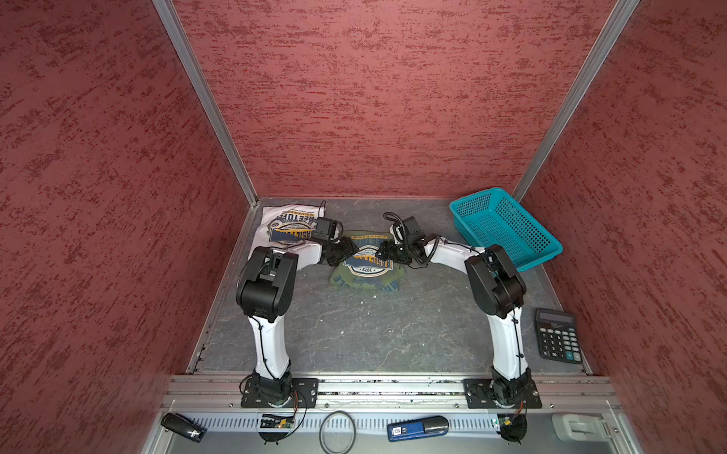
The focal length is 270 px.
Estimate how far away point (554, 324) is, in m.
0.864
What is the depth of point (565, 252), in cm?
94.5
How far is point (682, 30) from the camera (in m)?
0.606
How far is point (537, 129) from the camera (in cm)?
101.9
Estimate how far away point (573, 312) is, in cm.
91.8
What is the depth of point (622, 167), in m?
0.744
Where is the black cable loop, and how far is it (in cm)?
(333, 412), 72.0 cm
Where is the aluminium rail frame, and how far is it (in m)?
(183, 394), 0.765 m
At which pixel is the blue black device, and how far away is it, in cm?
(429, 425), 66.1 cm
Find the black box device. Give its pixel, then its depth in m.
(174, 423), 0.684 m
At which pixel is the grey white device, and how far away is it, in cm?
(566, 426), 67.4 cm
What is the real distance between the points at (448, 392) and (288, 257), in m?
0.595
